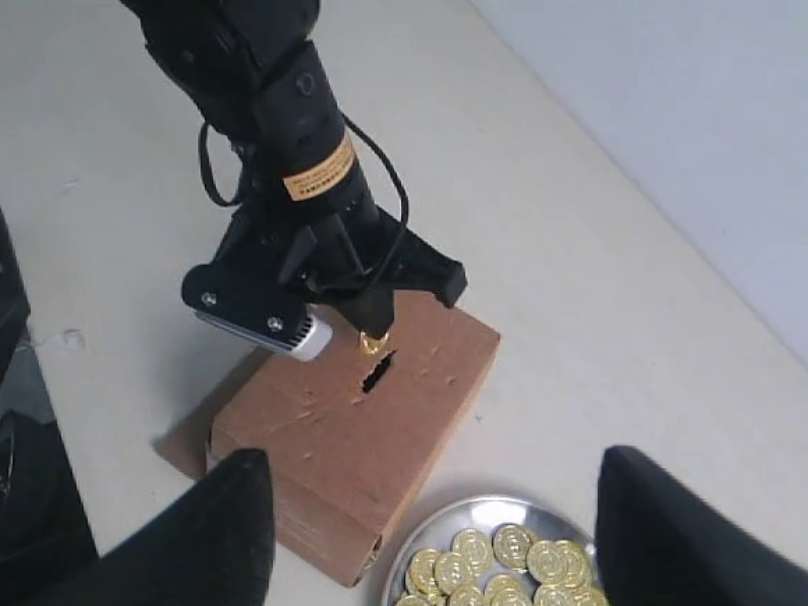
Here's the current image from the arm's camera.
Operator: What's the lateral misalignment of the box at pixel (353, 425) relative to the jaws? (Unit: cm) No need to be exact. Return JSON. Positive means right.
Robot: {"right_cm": -5}
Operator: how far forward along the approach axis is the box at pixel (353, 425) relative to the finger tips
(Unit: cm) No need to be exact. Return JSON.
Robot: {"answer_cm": 32}
